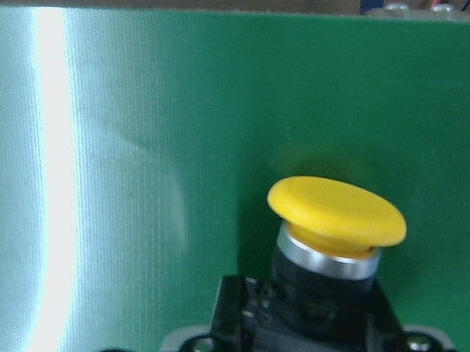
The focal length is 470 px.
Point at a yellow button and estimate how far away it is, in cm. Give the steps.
Pixel: (336, 217)
Opposite edges: (268, 195), (402, 240)
Span in the image = √((402 - 268)² + (240 - 195)²) = 141 px
Actual span ≈ 4.1 cm
Distance from the camera = focal length × actual span / span in the image = 470 × 4.1 / 141 = 13.7 cm
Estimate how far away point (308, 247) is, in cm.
13.1
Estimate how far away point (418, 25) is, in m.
0.142
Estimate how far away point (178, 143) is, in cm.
15.1
